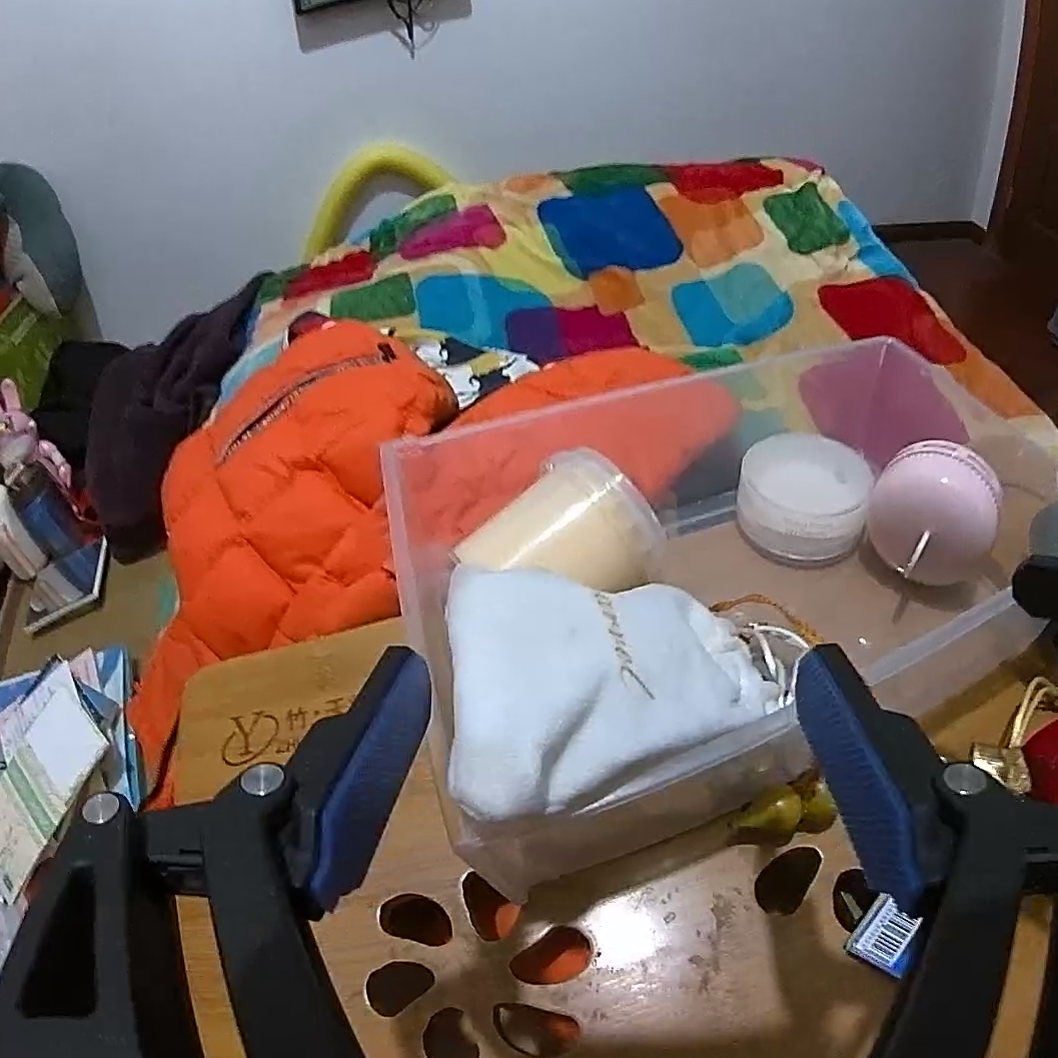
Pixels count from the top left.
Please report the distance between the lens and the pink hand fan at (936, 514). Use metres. 0.229
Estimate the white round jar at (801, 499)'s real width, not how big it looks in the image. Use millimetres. 61
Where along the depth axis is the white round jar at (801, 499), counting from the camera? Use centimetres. 26.4
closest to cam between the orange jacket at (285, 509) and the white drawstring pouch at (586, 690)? white drawstring pouch
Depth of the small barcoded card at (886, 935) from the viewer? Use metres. 0.147
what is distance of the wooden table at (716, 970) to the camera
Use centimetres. 15.2
